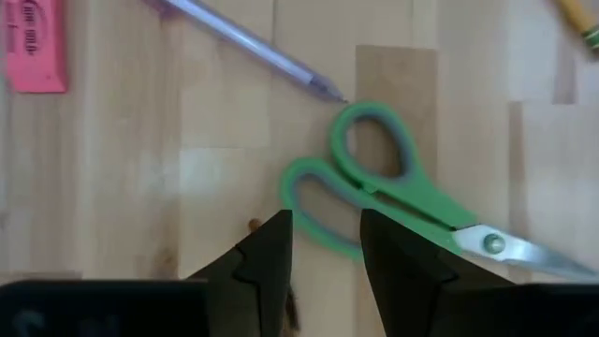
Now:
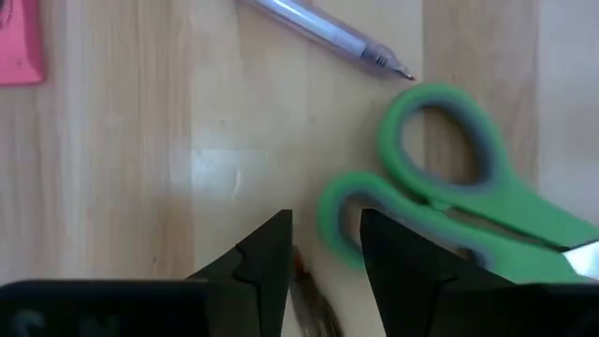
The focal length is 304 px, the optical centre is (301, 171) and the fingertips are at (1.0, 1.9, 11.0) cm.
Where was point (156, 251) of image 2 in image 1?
[149, 242]
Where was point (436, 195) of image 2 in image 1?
[368, 182]
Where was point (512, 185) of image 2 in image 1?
[421, 179]
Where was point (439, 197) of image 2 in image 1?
[370, 183]
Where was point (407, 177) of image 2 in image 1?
[349, 168]
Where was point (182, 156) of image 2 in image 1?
[173, 153]
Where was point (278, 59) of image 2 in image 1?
[248, 83]
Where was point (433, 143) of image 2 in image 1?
[365, 145]
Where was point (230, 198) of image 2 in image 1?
[210, 189]
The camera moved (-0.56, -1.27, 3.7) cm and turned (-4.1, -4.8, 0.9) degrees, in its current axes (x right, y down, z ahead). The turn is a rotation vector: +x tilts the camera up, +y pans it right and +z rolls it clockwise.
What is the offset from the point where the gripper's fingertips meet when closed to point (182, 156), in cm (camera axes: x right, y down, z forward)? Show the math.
In image 1: (173, 153)
Lens distortion: small
Corrected for the turn = (173, 153) rotated by (4.1, 4.8, -0.9) degrees = (201, 134)
Shift in y = 134 - 156 = -22 px
Pixels from centre = 134 - 171 = -37 px
Depth = (focal length * move down - pixels from centre * move ahead) / shift = (304 * (-1.27) - (-37) * 3.7) / (-22) = (-386.08 - (-136.9)) / (-22) = -249.18 / (-22) = 11.3 cm
Right of the camera = (x - centre x) * depth / focal length = (182 - 301) * 11.3 / 304 = -4.4 cm
Down from the camera = (y - centre y) * depth / focal length = (156 - 171) * 11.3 / 304 = -0.6 cm
From the fingertips = (right, down, depth) - fingertips = (-4.4, -0.6, 11.3) - (1.0, 1.9, 11.0) = (-5.4, -2.5, 0.3) cm
Between the fingers? no
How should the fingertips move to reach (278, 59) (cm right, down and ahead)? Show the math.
In image 1: (248, 83)
Lens distortion: small
Corrected for the turn = (248, 83) rotated by (4.1, 4.8, -0.9) degrees = (271, 61)
Shift in x = 271 - 278 = -7 px, too small to triangulate
Estimated depth ≈ 11.0 cm
Right of the camera = (x - centre x) * depth / focal length = (278 - 301) * 11.0 / 304 = -0.8 cm
Down from the camera = (y - centre y) * depth / focal length = (59 - 171) * 11.0 / 304 = -4.1 cm
From the fingertips = (right, down, depth) - fingertips = (-0.8, -4.1, 11.0) - (1.0, 1.9, 11.0) = (-1.8, -6.0, 0.0) cm
Between the fingers? no
